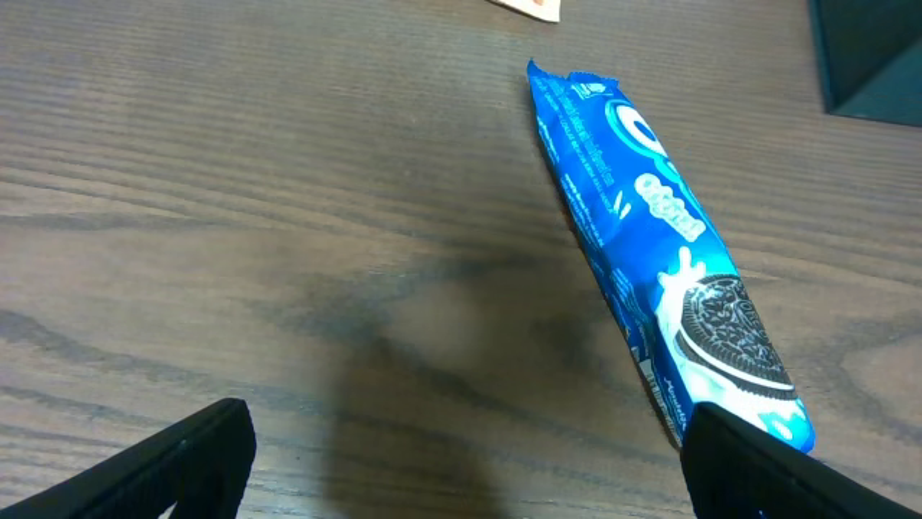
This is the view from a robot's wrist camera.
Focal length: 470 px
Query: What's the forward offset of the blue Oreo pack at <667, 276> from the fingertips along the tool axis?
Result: 0.077 metres
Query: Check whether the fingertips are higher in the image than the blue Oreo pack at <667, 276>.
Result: No
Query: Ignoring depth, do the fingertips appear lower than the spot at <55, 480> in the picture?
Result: No
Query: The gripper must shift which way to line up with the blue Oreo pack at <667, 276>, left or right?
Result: Right
